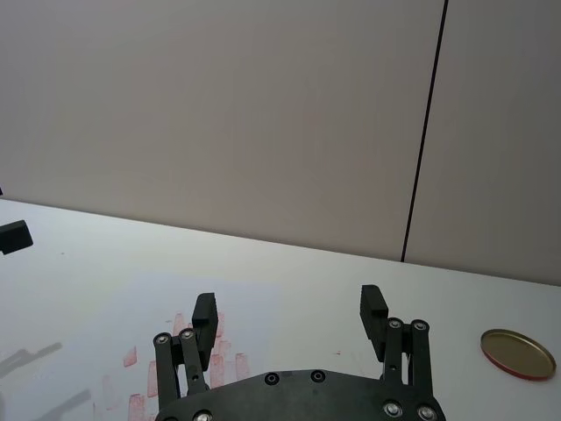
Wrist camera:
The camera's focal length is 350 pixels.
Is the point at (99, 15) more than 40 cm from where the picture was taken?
yes

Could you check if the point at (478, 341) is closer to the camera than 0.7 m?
yes

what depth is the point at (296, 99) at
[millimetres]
about 536 mm

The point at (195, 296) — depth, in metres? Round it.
about 0.44 m

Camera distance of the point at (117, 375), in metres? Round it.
about 0.34 m

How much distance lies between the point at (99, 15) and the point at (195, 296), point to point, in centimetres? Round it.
about 48 cm

